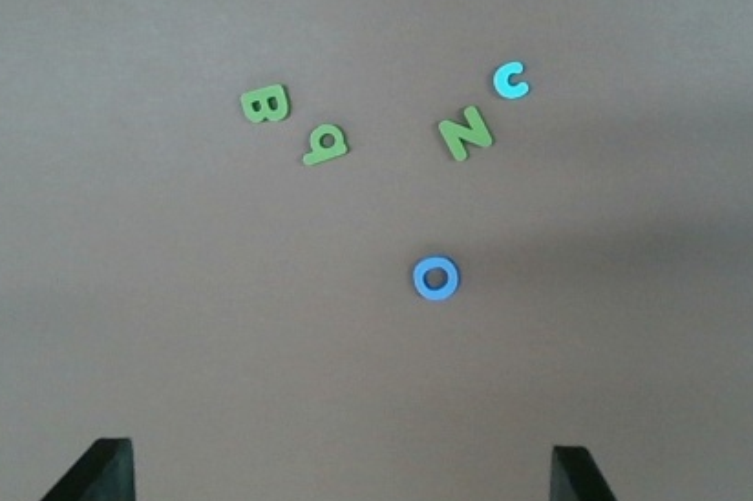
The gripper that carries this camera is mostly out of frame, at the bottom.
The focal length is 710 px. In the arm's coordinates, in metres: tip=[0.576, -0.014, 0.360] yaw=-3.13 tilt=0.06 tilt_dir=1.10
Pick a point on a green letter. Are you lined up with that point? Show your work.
Green letter: pixel (265, 103)
Going straight down, the gripper lands at: (387, 228)
Gap right in the image ≈ -0.084 m
Gap up in the image ≈ 0.094 m
Image right, in the arm's axes = (cos(yaw), sin(yaw)) = (cos(-3.13), sin(-3.13)) = (-1.000, -0.012)
Image up, in the arm's axes = (-sin(yaw), cos(yaw)) = (0.012, -1.000)
Move = gap right × image right + gap up × image up = -0.084 × (-1.000, -0.012) + 0.094 × (0.012, -1.000) = (0.085, -0.093) m
Goal = tip + move = (0.576, -0.014) + (0.085, -0.093) = (0.661, -0.107) m
Distance to move = √(0.085² + (-0.093)²) = 0.126 m
Lined up (within 0.02 m)? 0.126 ≥ 0.02, so no
